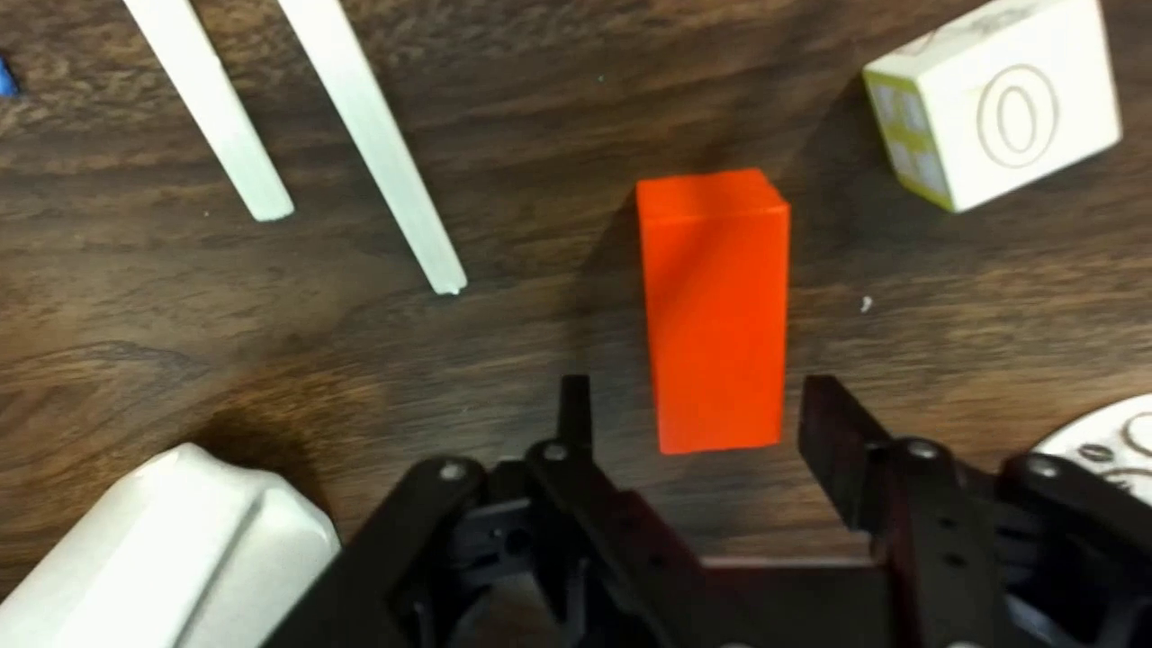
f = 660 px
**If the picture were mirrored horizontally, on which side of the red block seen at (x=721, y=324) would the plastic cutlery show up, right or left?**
right

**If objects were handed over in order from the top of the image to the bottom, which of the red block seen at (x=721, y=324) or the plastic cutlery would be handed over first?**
the plastic cutlery

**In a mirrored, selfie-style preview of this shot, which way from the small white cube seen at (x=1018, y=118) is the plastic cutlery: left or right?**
right

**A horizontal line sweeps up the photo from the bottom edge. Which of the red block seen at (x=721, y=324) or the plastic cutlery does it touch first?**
the red block

